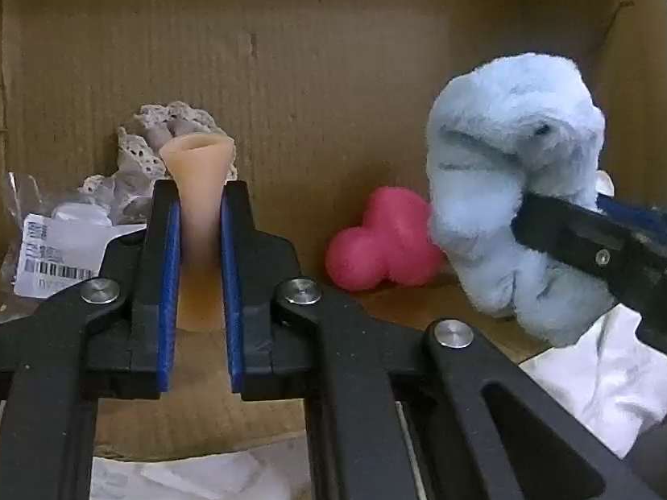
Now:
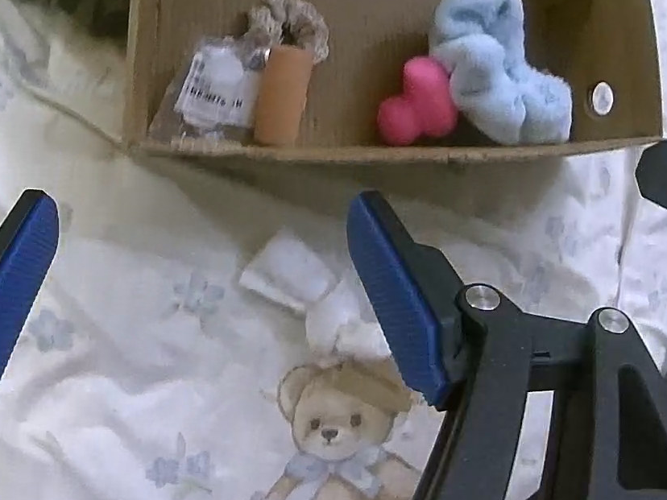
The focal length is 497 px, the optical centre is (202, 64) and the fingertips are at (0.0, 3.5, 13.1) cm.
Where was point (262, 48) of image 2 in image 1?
[139, 193]
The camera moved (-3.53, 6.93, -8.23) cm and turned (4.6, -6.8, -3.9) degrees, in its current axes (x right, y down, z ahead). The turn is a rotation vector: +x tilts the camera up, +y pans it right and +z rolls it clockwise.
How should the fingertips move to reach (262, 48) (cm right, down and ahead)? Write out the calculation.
Match in image 1: (139, 193)
Lens distortion: small
With the camera's turn undone = (139, 193) rotated by (-4.6, 6.8, 3.9) degrees = (187, 233)
Disparity in y = 233 - 48 = 185 px
Pixels from centre = 233 - 64 = 169 px
Depth = (focal length * move down - pixels from centre * move ahead) / disparity = (497 * 6.93 - 169 * (-8.23)) / 185 = (3444.21 - (-1390.87)) / 185 = 4835.08 / 185 = 26.1 cm
Right of the camera = (x - centre x) * depth / focal length = (262 - 202) * 26.1 / 497 = 3.2 cm
Down from the camera = (y - centre y) * depth / focal length = (48 - 64) * 26.1 / 497 = -0.8 cm
Offset = (right, down, depth) - fingertips = (3.2, -0.8, 26.1) - (0.0, 3.5, 13.1) = (3.2, -4.3, 13.0) cm
If I closed now, would that point be between the fingertips? no
